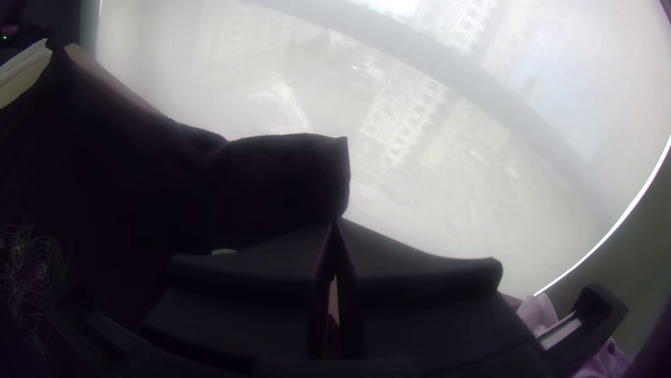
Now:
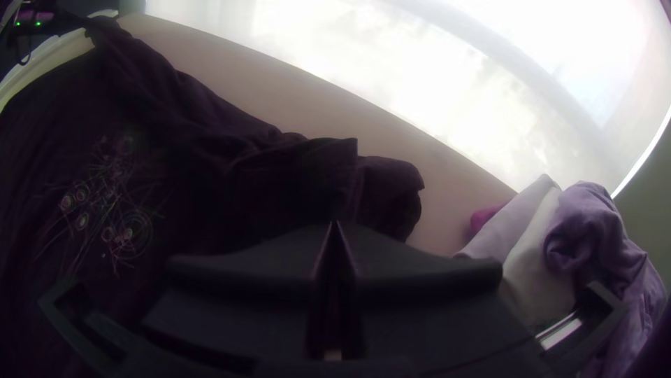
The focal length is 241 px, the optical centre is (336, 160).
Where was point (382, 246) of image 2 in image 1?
on the gripper
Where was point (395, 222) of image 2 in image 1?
out of view
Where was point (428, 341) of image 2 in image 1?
on the gripper
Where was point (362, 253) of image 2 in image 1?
on the gripper
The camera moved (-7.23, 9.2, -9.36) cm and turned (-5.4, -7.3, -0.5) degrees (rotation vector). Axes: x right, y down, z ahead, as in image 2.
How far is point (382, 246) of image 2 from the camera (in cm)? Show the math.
Same point in image 1: it moves with the camera, so can't triangulate
Depth ≈ 6.1 cm
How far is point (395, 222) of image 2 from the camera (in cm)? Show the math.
Same point in image 1: out of view, so can't triangulate
Depth ≈ 17.2 cm
